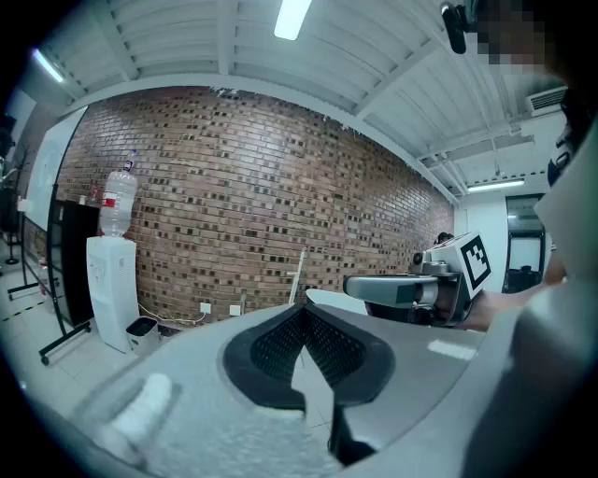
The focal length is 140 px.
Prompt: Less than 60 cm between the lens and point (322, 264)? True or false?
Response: False.

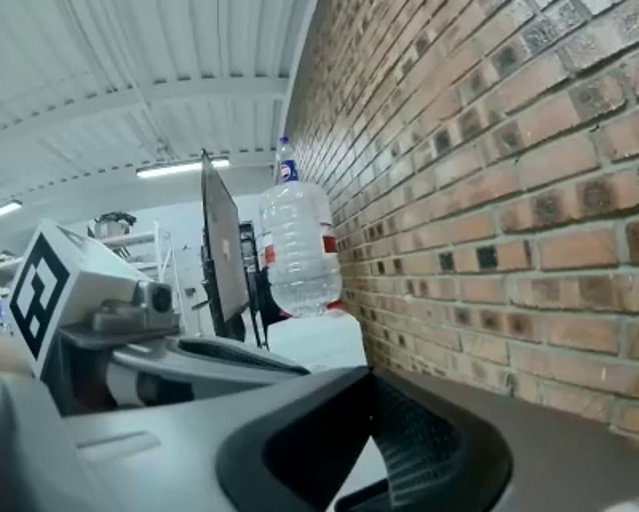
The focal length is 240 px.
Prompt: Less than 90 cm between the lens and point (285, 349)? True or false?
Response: True.

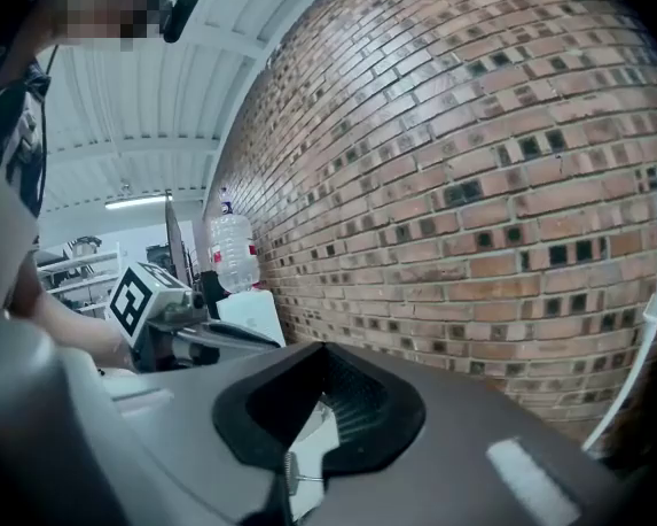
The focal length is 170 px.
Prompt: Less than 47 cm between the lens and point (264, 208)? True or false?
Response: False.

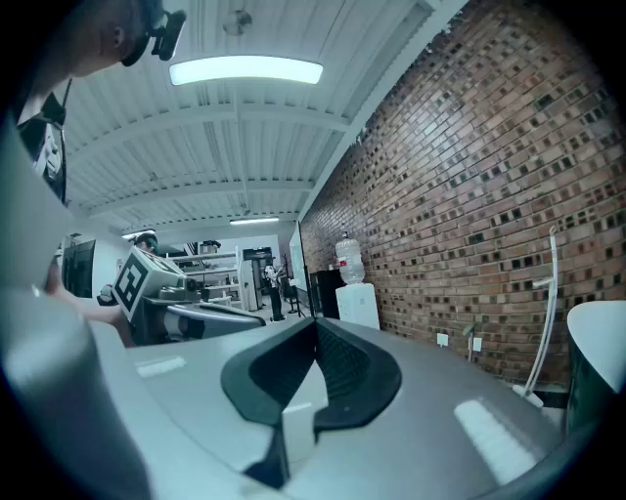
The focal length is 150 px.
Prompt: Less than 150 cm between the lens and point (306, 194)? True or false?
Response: False.

